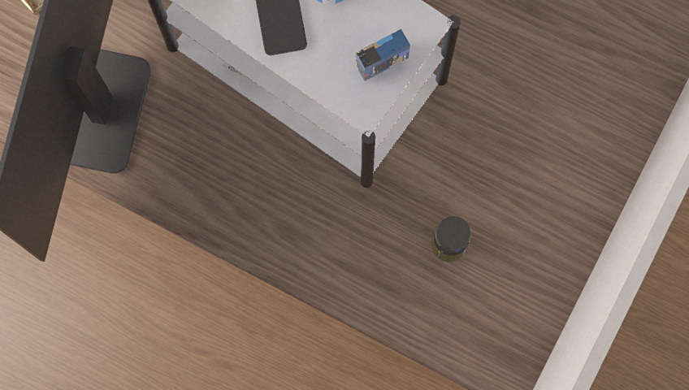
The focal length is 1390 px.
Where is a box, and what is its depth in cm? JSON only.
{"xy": [383, 54], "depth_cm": 212.7}
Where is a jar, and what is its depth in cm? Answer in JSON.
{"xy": [451, 239], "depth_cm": 233.0}
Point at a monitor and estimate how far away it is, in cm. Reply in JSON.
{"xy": [67, 117], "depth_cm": 232.4}
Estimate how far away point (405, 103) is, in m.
2.34
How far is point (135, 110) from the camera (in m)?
2.50
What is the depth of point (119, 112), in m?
2.50
